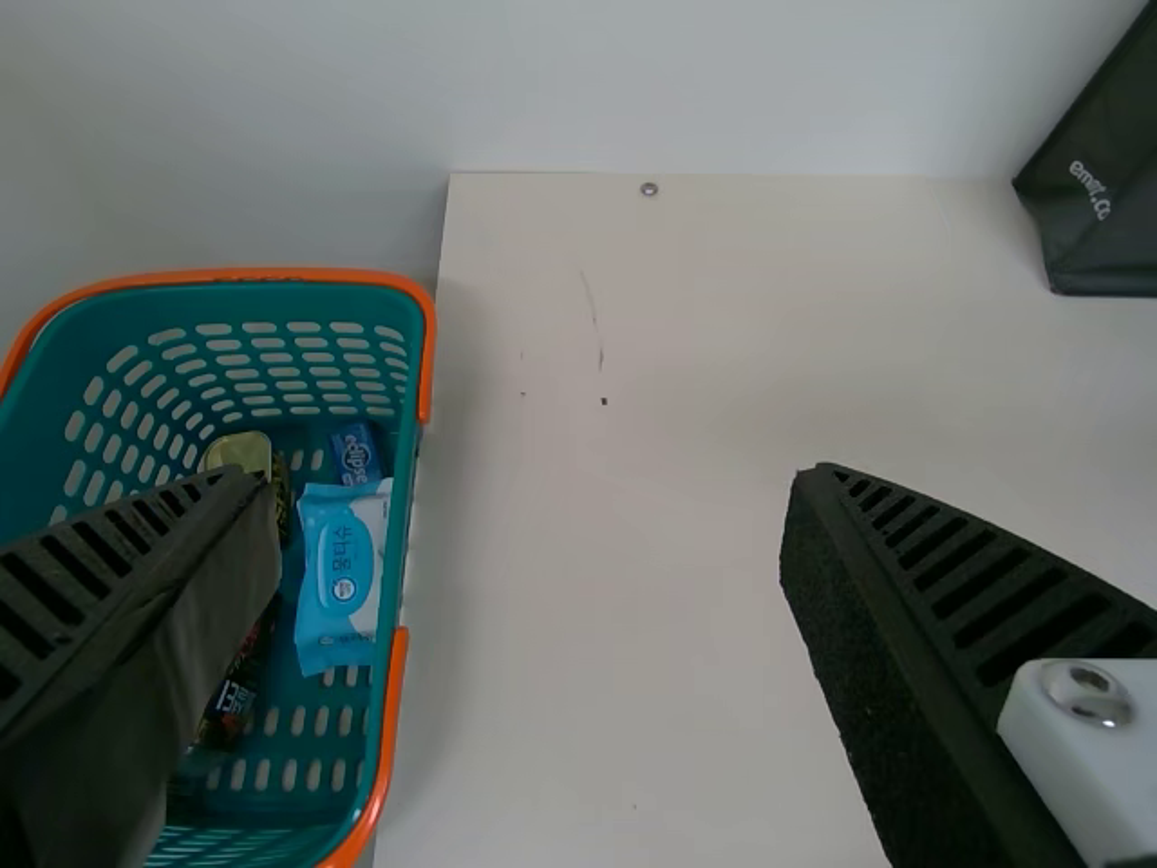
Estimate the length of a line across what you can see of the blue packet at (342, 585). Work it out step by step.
True size: about 13.7 cm
Opposite edges: (341, 665), (344, 487)
Size in pixels = sqrt((344 - 341)^2 + (665 - 487)^2) = 178 px
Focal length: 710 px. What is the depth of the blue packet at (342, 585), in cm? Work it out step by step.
Distance = focal length * true size / size in pixels = 710 * 13.7 / 178 = 54.6 cm
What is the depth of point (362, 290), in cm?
49.5
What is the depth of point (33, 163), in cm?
56.8
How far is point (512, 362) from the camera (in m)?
0.52
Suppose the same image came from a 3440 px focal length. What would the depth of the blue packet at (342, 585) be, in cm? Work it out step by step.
Distance = focal length * true size / size in pixels = 3440 * 13.7 / 178 = 264.8 cm
